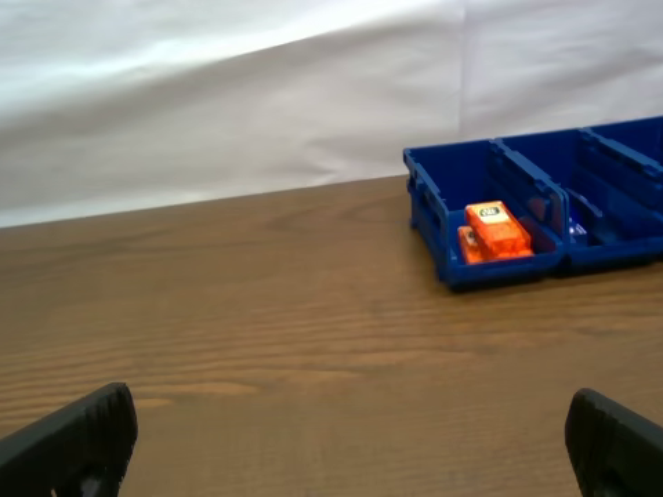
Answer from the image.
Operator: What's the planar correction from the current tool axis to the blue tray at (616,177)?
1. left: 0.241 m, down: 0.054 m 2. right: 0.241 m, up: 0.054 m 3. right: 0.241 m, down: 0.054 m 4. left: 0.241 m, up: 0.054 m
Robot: 3
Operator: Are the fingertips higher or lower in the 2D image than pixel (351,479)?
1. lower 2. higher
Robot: 2
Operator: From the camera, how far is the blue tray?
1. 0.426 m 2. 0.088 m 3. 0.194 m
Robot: 1
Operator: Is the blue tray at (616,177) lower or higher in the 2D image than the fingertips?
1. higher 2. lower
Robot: 1
